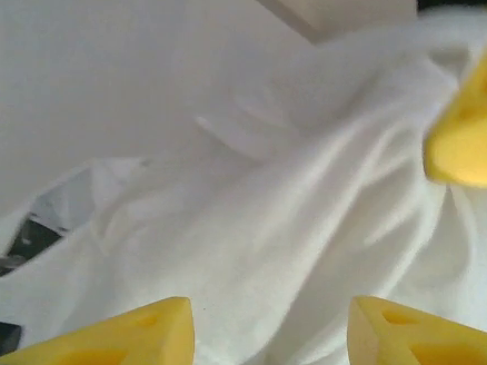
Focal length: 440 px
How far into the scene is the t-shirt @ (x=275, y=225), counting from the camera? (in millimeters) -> 141mm
